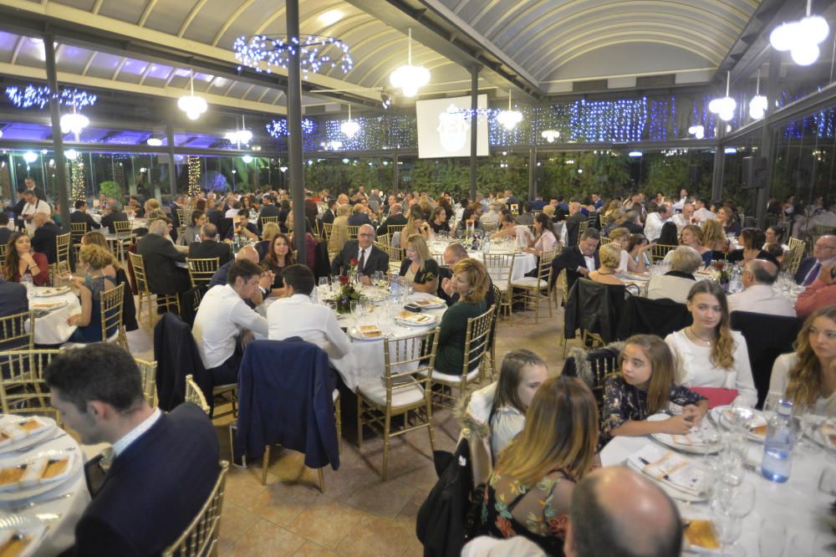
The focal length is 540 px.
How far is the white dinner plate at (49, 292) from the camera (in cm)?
513.3
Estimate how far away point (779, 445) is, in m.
2.07
